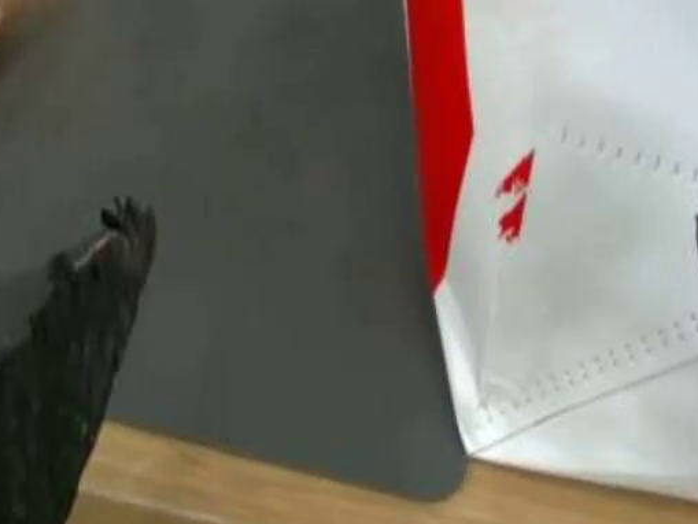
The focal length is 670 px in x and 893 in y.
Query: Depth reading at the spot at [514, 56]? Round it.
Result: The camera is 7 inches from the spot at [514, 56].
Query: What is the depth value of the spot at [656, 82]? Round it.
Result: Around 7 inches.
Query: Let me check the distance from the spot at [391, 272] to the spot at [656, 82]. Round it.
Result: Around 5 inches.
